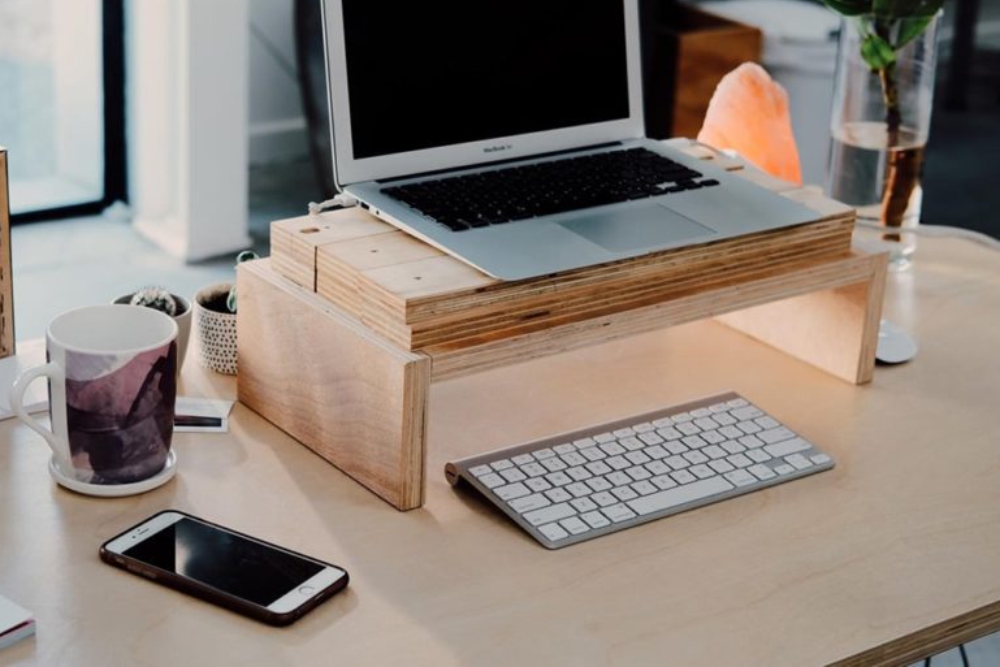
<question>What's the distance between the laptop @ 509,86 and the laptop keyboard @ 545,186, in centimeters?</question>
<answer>8.5</answer>
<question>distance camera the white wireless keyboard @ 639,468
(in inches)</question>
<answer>66.0</answer>
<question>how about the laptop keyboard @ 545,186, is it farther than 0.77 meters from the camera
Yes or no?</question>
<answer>Yes.</answer>
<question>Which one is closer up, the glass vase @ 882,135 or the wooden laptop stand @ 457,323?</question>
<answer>wooden laptop stand</answer>
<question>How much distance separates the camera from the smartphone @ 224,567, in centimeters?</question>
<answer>152.5</answer>
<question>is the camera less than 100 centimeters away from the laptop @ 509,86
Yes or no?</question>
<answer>No.</answer>
